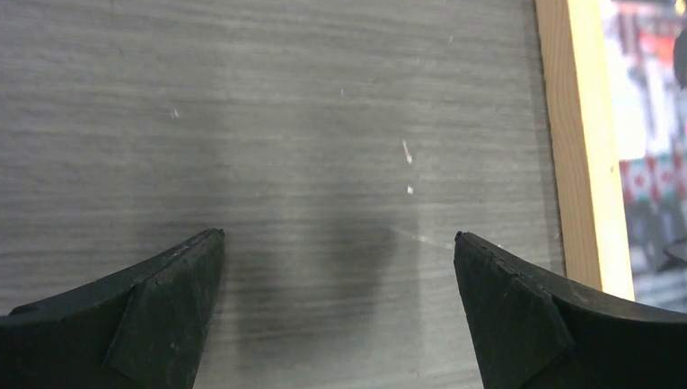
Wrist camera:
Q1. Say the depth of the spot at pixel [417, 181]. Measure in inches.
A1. 7.1

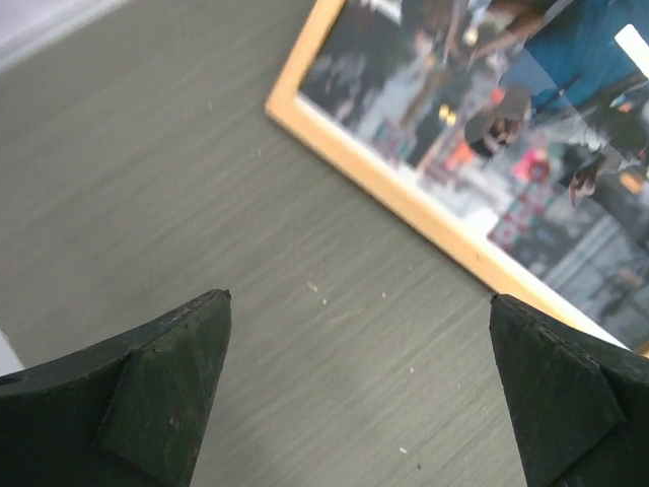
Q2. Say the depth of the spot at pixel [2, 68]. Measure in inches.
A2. 18.5

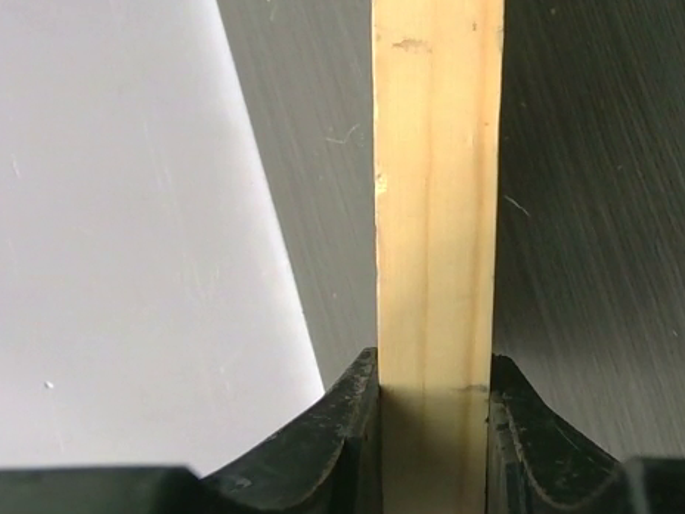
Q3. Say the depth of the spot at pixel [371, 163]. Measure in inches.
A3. 20.5

